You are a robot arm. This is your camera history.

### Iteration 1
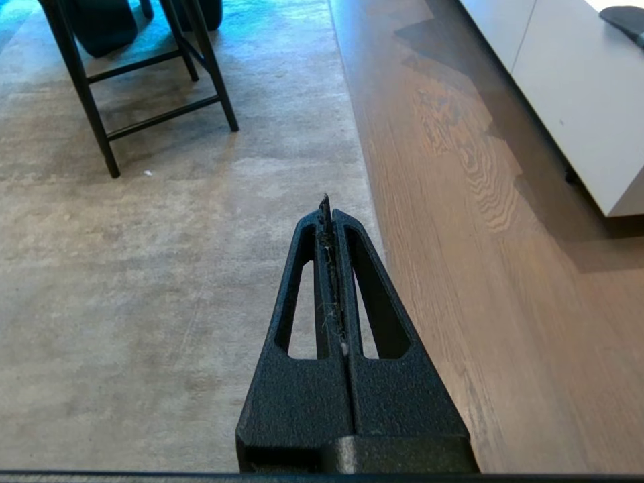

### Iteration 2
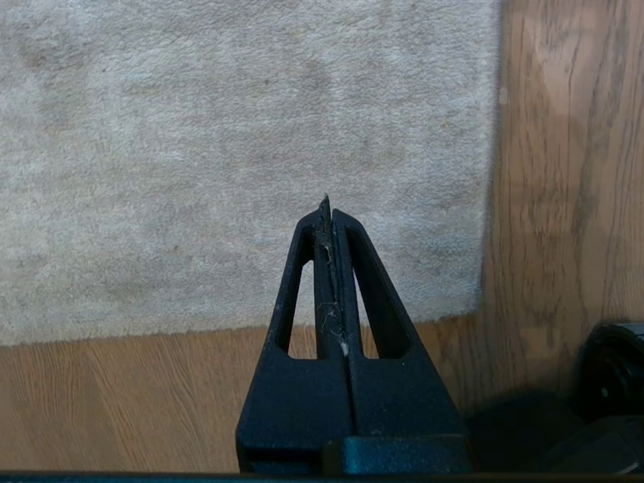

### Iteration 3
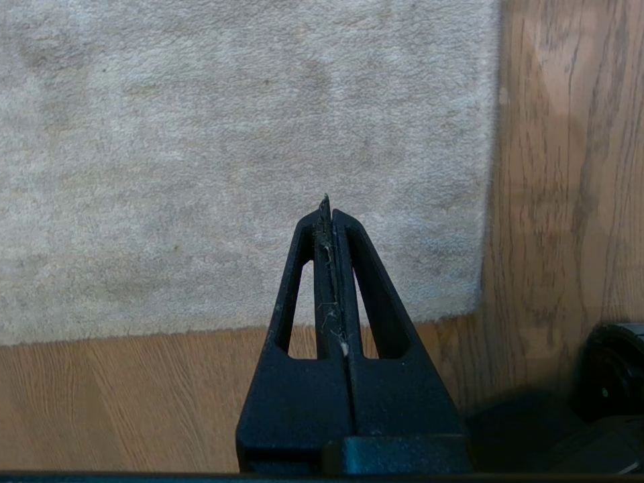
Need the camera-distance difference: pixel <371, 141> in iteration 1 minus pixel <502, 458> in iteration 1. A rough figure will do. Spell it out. fifty-six centimetres
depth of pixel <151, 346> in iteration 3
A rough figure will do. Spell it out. fifty-four centimetres
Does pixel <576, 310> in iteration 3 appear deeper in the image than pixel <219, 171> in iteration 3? yep
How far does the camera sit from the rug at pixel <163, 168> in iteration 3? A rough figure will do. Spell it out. forty-five centimetres
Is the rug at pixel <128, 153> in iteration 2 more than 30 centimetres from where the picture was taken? yep
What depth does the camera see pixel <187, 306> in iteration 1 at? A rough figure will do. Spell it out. one hundred centimetres
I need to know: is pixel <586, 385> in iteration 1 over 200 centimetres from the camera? nope
